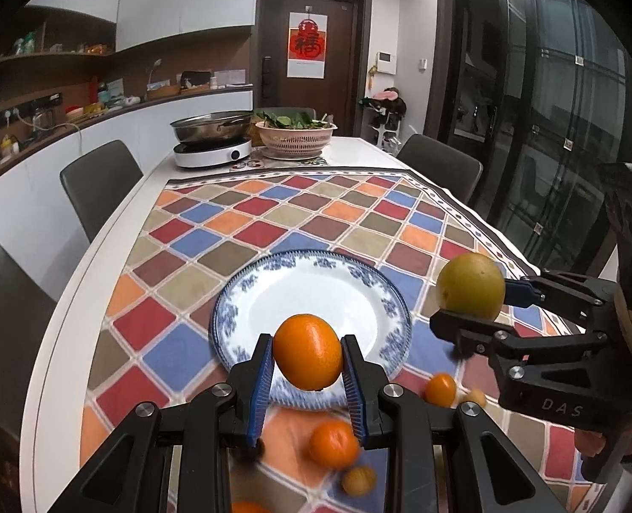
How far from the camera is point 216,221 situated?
17.37 inches

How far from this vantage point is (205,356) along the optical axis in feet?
0.762

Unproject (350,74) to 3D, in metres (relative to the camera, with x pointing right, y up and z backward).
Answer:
(0.332, 1.689, -1.970)

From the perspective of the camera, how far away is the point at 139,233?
0.405 metres

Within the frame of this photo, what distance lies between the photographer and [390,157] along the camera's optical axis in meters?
0.902

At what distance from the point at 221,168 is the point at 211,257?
431 mm

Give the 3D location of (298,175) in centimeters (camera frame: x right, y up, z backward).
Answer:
(-4.4, 20.7, -64.5)

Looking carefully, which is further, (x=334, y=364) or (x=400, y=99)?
(x=400, y=99)

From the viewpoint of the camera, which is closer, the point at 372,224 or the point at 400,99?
the point at 372,224

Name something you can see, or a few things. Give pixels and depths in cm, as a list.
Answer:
- pink basket (296, 138): 67.4 cm
- blue-and-white plate (242, 293): 29.4 cm

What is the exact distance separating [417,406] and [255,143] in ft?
2.913

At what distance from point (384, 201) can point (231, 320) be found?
0.424 metres

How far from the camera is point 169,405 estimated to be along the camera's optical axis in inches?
7.22

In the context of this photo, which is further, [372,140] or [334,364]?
[372,140]

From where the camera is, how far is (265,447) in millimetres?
163

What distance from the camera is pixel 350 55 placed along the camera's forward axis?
1.859m

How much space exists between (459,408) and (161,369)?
0.260 m

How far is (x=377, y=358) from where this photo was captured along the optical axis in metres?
0.237
